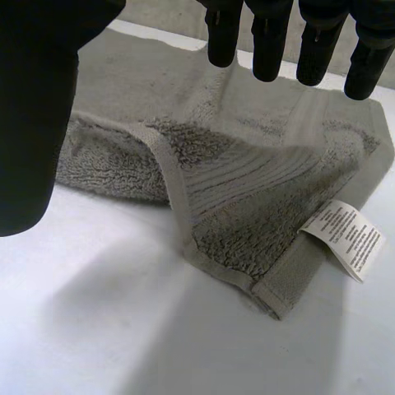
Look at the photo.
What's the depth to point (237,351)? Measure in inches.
7.0
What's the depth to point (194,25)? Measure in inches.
25.6
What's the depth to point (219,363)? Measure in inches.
6.8
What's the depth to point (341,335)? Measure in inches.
7.4
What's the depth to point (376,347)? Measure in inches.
7.3
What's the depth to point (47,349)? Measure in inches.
6.7
